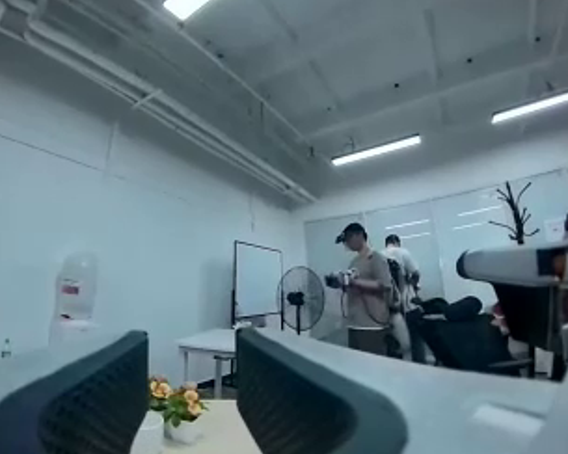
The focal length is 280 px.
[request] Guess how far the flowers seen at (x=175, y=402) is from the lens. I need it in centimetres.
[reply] 61.2 centimetres
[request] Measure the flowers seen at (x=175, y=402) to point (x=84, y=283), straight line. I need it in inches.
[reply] 58.9 inches
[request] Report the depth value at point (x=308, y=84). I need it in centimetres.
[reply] 367.4 centimetres
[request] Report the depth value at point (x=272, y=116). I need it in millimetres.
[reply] 4150 millimetres
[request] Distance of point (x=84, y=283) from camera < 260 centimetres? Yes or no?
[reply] yes
